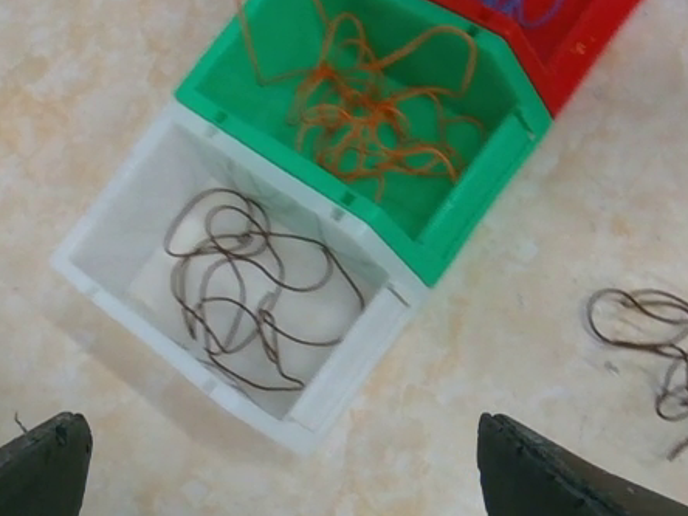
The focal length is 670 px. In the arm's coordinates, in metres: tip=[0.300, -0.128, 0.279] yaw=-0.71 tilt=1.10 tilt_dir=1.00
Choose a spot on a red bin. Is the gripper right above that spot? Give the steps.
Red bin: at (558, 47)
Where the gripper would land: (397, 470)
Gap right in the picture ~ 0.103 m
Gap up in the picture ~ 0.230 m
Picture right, in the arm's axes = (cos(yaw), sin(yaw)) = (cos(-0.71), sin(-0.71)) = (0.758, -0.652)
Picture up, in the arm's axes = (-sin(yaw), cos(yaw)) = (0.652, 0.758)
Move = gap right * picture right + gap up * picture up = 0.103 * (0.758, -0.652) + 0.230 * (0.652, 0.758) = (0.228, 0.107) m
Goal = tip + move = (0.300, -0.128) + (0.228, 0.107) = (0.528, -0.021) m
Distance to move = sqrt(0.228**2 + 0.107**2) = 0.252 m
Lined up (within 0.02 m)? 0.252 >= 0.02, so no
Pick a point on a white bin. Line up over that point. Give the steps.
White bin: at (185, 160)
Where the gripper would land: (397, 470)
Gap right in the picture ~ -0.117 m
Gap up in the picture ~ 0.188 m
Picture right, in the arm's axes = (cos(yaw), sin(yaw)) = (cos(-0.71), sin(-0.71)) = (0.758, -0.652)
Picture up, in the arm's axes = (-sin(yaw), cos(yaw)) = (0.652, 0.758)
Move = gap right * picture right + gap up * picture up = -0.117 * (0.758, -0.652) + 0.188 * (0.652, 0.758) = (0.034, 0.219) m
Goal = tip + move = (0.300, -0.128) + (0.034, 0.219) = (0.334, 0.091) m
Distance to move = sqrt(0.034**2 + 0.219**2) = 0.222 m
Lined up before the move (within 0.02 m)? 0.222 >= 0.02, so no
